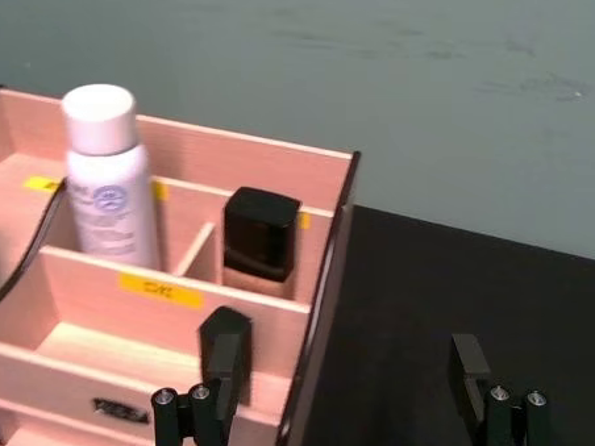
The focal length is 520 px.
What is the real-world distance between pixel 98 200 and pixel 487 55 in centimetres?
33.3

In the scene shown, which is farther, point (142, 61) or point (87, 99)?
point (142, 61)

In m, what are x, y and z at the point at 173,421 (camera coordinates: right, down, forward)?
(-0.031, 0.050, 0.135)

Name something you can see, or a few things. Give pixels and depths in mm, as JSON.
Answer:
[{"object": "white cap", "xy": [100, 121], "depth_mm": 260}]

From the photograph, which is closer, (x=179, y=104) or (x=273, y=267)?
(x=273, y=267)

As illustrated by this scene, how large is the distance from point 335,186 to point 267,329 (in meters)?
0.114

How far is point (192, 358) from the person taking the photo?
0.322m

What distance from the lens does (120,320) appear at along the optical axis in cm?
32.0

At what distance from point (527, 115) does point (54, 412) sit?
0.421 m

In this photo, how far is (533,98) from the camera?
0.438m

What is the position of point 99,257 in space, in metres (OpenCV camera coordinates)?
(-0.114, 0.019, 0.306)

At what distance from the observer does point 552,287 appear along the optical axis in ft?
1.513

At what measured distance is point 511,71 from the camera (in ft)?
1.410

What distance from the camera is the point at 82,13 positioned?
1.690 ft

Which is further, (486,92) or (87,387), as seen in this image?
(486,92)

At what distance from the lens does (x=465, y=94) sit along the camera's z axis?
0.453 metres

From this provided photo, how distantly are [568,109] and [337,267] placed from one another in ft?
0.857

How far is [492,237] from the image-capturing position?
20.31 inches
